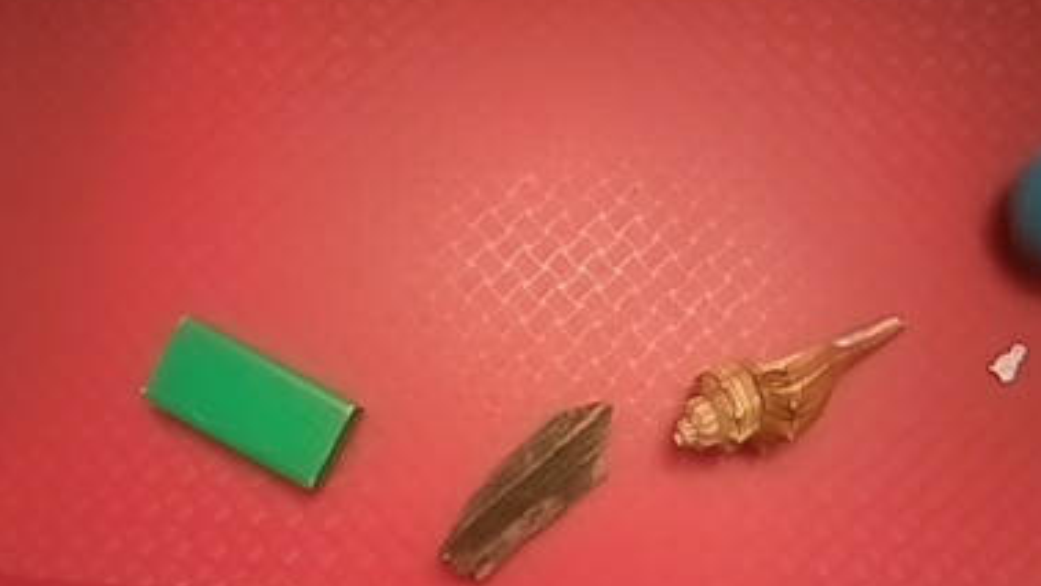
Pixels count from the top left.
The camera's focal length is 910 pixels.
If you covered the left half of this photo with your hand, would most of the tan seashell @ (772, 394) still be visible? yes
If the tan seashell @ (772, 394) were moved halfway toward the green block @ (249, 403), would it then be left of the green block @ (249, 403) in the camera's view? no
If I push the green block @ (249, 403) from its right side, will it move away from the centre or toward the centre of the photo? away from the centre
